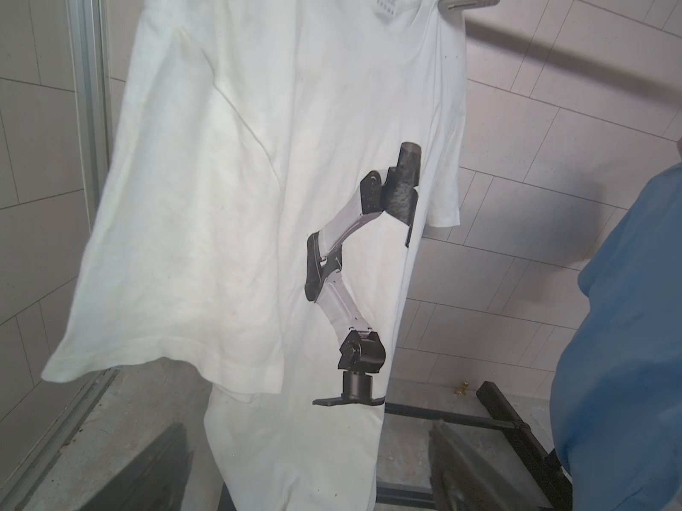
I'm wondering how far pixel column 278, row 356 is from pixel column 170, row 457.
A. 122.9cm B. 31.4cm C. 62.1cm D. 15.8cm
D. 15.8cm
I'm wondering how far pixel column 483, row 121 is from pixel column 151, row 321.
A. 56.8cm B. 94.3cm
A. 56.8cm
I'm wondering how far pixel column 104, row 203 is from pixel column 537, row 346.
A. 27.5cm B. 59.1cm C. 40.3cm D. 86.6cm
D. 86.6cm
